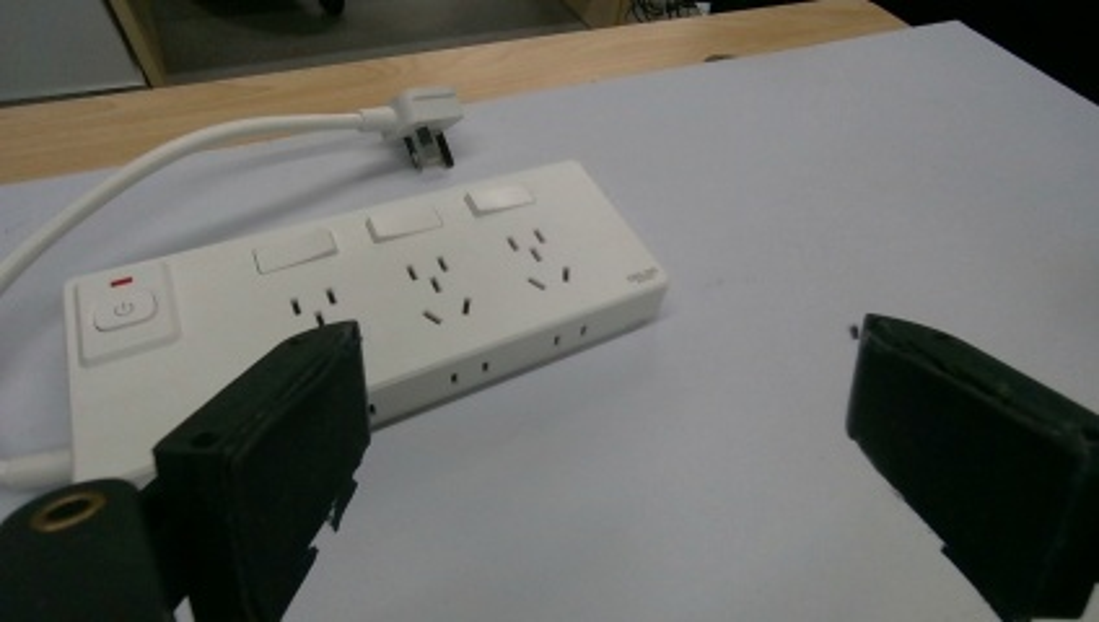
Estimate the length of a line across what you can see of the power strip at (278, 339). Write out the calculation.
Real span ≈ 21.2 cm
Opposite edges: (71, 389), (646, 251)
Span in the image = √((646 - 71)² + (389 - 251)²) = 591 px
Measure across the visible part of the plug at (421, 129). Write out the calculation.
Real span ≈ 3.8 cm
Opposite edges: (415, 163), (430, 90)
Span in the image = √((430 - 415)² + (163 - 90)²) = 75 px
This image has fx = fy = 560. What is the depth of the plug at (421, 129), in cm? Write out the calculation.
Depth = focal length · real span / span in the image = 560 · 3.8 / 75 = 28.4 cm
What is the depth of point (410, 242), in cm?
23.1
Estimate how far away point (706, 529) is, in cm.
20.0
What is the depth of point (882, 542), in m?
0.206
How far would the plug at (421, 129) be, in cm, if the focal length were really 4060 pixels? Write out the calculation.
Depth = focal length · real span / span in the image = 4060 · 3.8 / 75 = 205.7 cm
